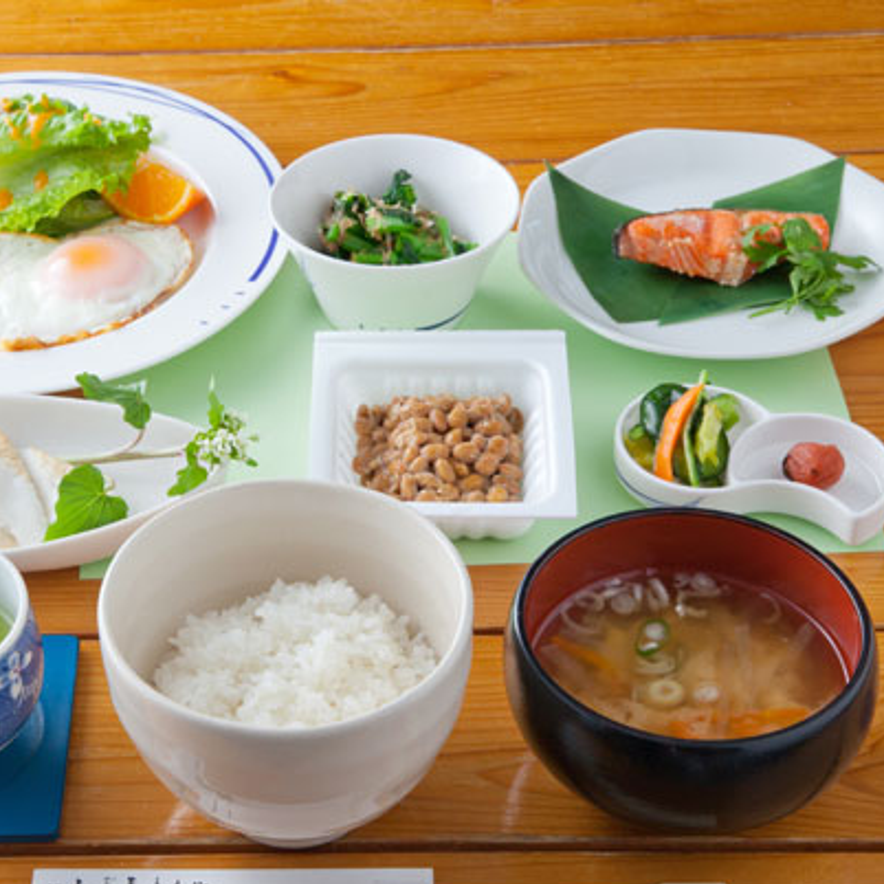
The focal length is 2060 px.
true width of the small white bowl located at (240, 568):
11.5 centimetres
the green placemat located at (504, 300) depth estimate:
86.8 centimetres
estimated depth of the white oval plate located at (51, 368):
81.7 centimetres
